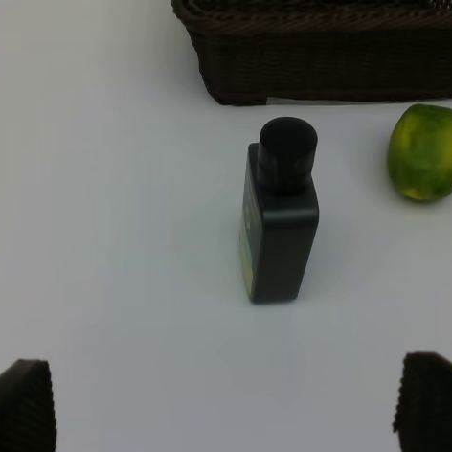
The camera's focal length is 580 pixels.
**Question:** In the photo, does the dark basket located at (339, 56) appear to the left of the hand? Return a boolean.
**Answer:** false

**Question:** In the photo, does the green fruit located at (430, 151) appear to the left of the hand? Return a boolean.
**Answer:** false

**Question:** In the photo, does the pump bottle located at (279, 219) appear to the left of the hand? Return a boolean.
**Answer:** false

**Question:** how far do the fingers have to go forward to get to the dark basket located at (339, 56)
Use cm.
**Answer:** 39.5 cm

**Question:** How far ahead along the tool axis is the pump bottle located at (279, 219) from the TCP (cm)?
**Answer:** 20.8 cm

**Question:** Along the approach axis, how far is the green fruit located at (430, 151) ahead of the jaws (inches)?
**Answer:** 12.6 in

